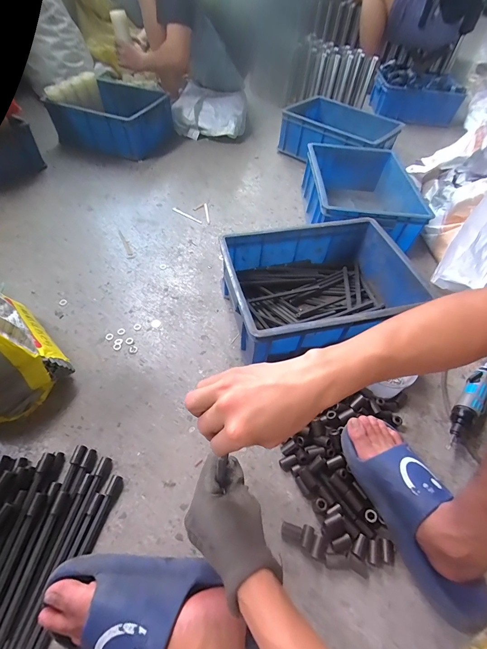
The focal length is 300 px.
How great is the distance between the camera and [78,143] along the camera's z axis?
48.48 inches

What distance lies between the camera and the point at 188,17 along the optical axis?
44.80 inches

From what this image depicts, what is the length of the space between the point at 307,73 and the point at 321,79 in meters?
0.10

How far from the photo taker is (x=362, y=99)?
68.87 inches

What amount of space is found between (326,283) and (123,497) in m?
0.64

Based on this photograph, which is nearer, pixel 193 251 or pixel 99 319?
pixel 99 319

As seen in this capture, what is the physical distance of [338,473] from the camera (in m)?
0.51

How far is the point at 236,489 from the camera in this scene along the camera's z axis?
37.4 centimetres

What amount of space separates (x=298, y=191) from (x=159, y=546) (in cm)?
110.1

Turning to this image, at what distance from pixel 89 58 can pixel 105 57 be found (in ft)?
0.33

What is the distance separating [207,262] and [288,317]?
0.29 m

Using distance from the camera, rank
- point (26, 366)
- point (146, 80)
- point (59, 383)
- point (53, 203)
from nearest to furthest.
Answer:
point (26, 366) → point (59, 383) → point (53, 203) → point (146, 80)

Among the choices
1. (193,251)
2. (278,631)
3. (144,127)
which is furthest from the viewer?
(144,127)

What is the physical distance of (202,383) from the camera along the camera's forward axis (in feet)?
1.03

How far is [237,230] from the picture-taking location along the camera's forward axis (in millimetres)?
962

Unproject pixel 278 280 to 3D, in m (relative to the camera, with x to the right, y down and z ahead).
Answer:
(0.088, -0.110, 0.762)

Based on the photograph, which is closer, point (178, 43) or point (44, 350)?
point (44, 350)

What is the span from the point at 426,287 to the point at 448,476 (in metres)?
0.36

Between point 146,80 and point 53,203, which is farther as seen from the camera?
point 146,80

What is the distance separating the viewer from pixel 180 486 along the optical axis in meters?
0.51

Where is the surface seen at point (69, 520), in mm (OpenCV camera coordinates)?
(-263, 297, 459)

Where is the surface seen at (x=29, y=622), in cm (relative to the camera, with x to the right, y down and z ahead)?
(-28.2, 39.3, 39.8)

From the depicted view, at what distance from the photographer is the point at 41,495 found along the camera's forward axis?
46.7 centimetres
